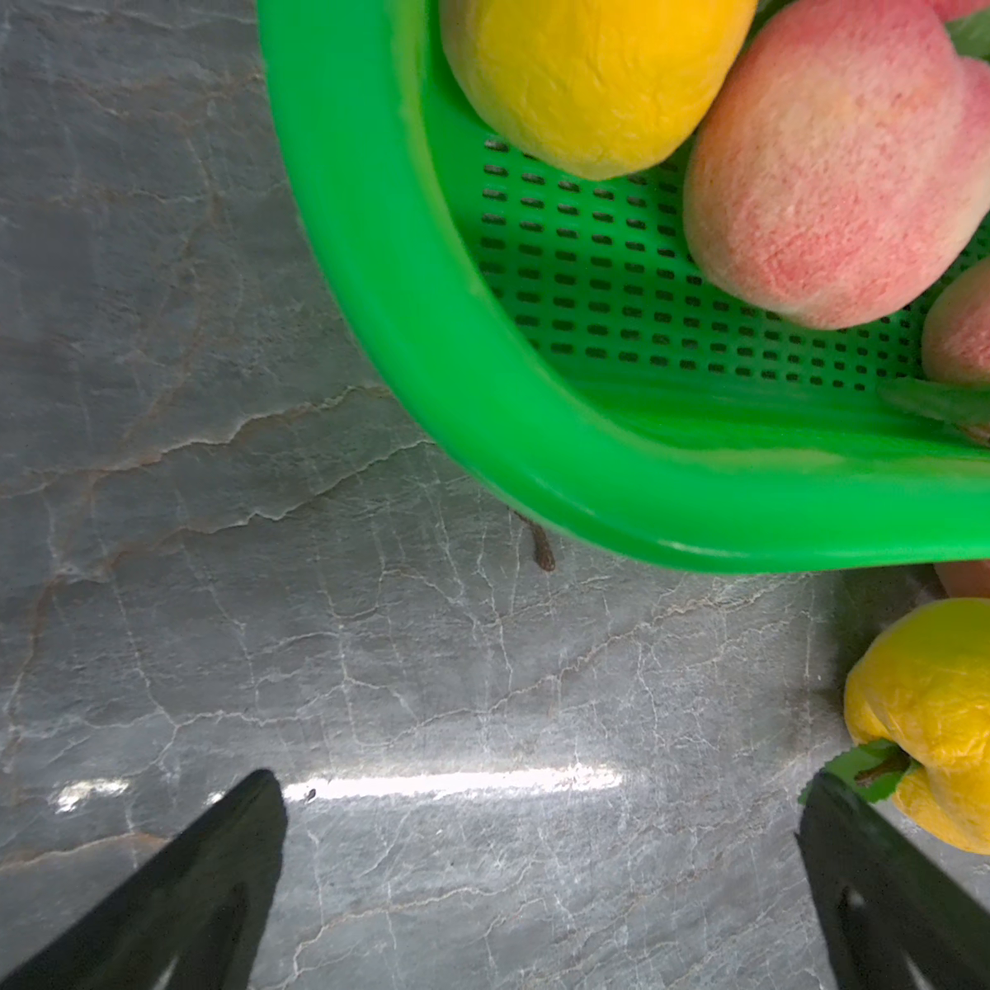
<question>fingertips to the small brown stem at pixel 541,548, forward component along the tool axis only?
1) 20 mm 2) 41 mm 3) 167 mm 4) 83 mm</question>
<answer>4</answer>
